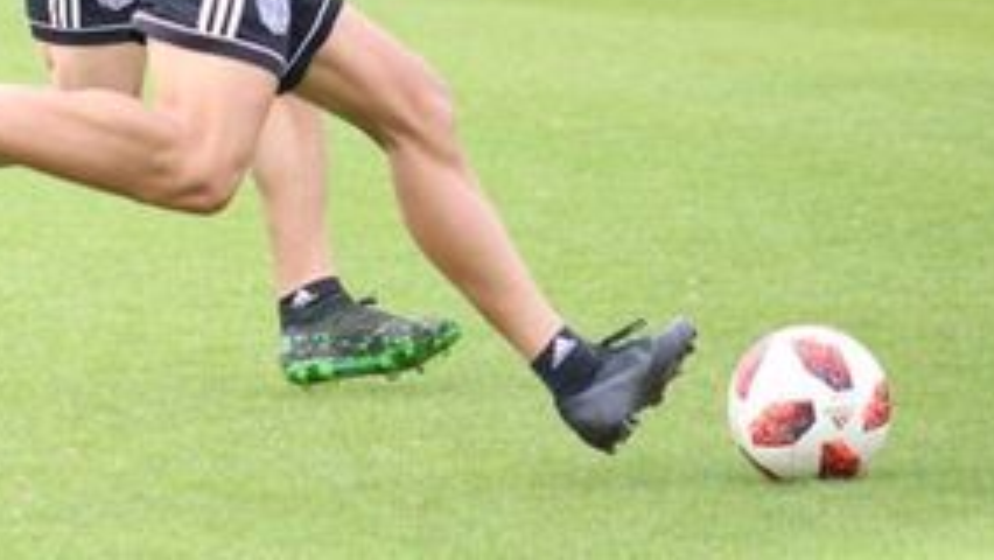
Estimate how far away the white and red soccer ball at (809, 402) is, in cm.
1211.2
